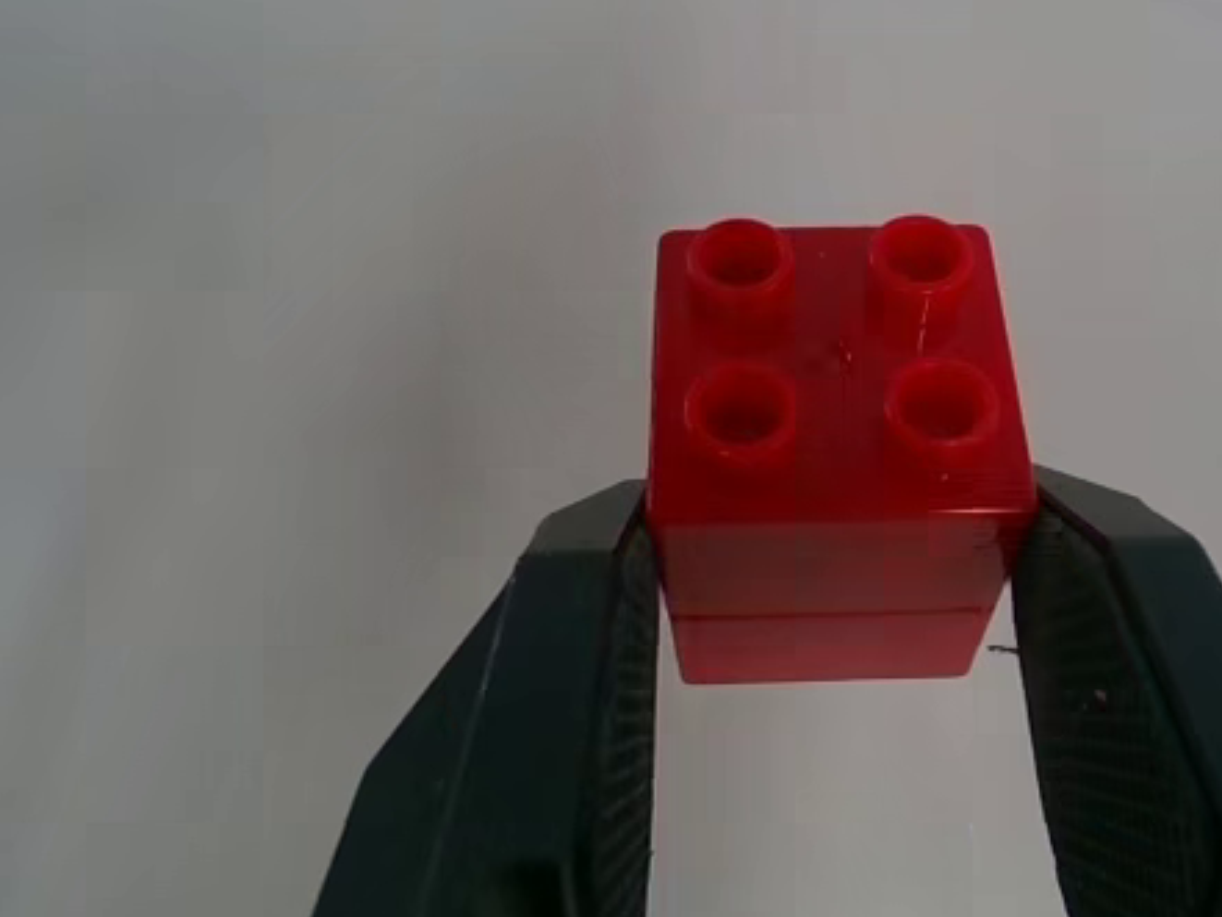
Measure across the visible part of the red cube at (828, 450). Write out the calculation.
True span ≈ 3.0 cm
Endpoints: (648, 453), (1025, 447)
Apparent span = √((1025 − 648)² + (453 − 447)²) = 377 px
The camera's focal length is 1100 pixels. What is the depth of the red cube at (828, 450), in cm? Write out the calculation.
Distance = focal length × true span ÷ apparent span = 1100 × 3.0 ÷ 377 = 8.8 cm
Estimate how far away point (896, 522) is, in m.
0.086
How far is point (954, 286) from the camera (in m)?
0.092
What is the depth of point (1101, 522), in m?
0.079
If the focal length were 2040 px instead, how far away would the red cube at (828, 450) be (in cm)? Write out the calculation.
Distance = focal length × true span ÷ apparent span = 2040 × 3.0 ÷ 377 = 16.2 cm
